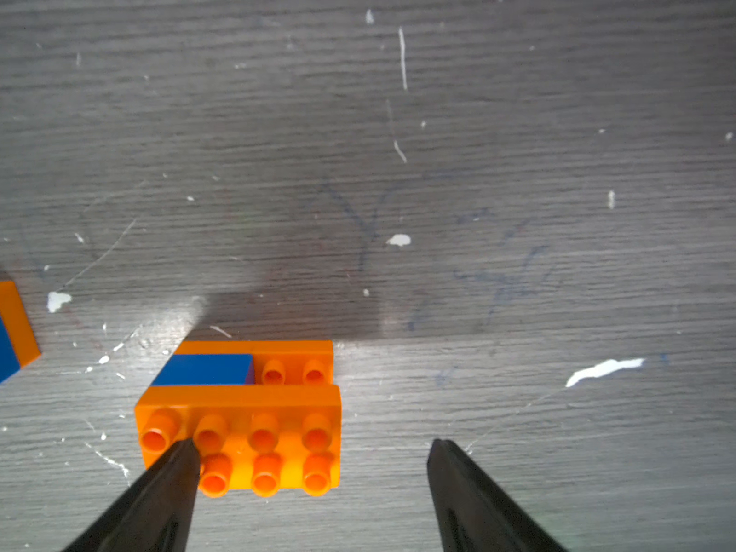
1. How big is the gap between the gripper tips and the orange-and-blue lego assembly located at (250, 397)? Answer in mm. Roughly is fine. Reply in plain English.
29 mm from the fingertips.
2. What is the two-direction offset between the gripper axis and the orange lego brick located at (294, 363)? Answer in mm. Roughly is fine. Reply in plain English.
That's 11 mm to the left and 12 mm up.
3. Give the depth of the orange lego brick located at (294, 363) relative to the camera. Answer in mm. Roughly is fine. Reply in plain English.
Depth: 111 mm.
